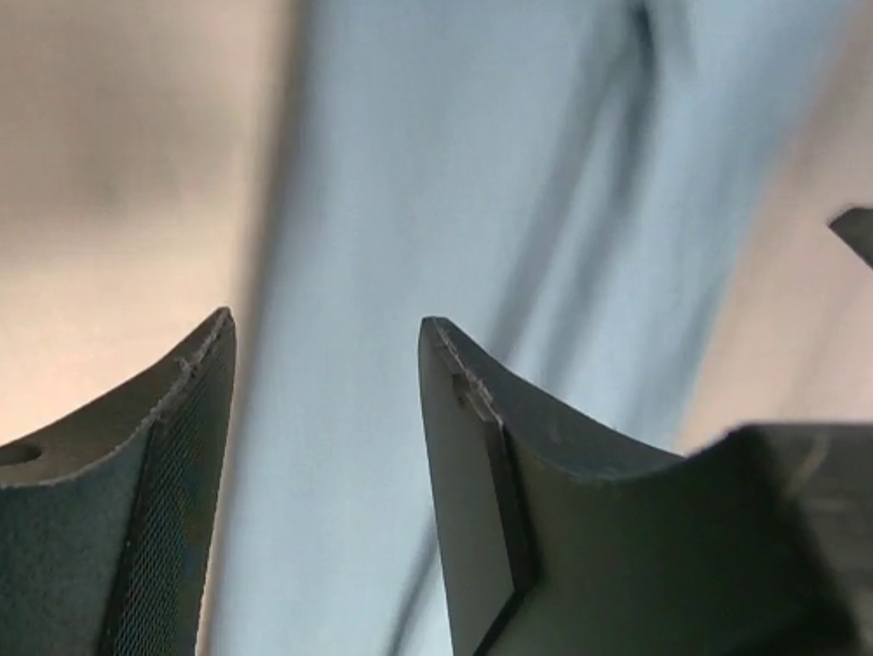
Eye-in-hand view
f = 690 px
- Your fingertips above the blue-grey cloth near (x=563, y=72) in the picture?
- no
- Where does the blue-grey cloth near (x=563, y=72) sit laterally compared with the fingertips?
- right: 3.0 inches
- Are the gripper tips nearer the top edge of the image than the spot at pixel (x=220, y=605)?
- yes
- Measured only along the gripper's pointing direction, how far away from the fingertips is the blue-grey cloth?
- ~4.2 inches
